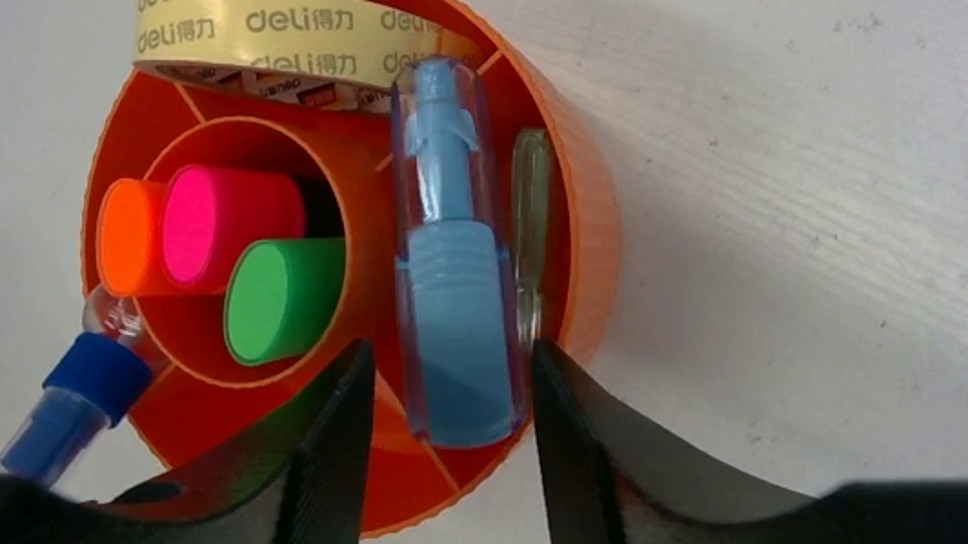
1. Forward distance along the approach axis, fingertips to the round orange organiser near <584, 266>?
2.0 centimeters
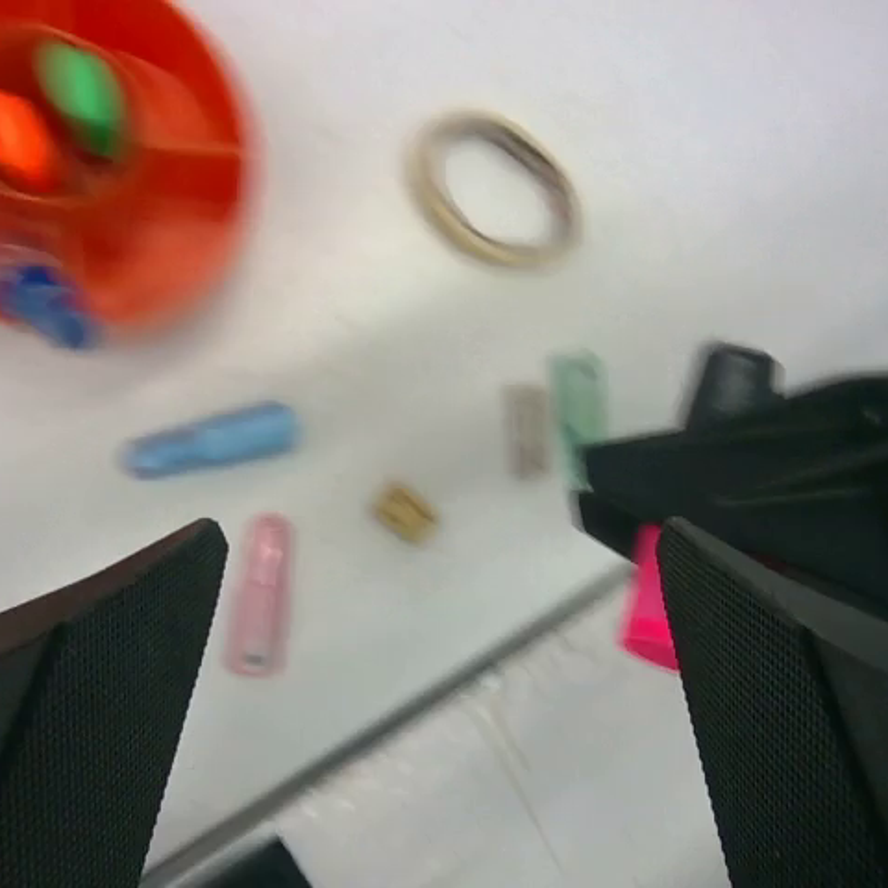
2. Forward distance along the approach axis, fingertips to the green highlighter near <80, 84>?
23.1 centimeters
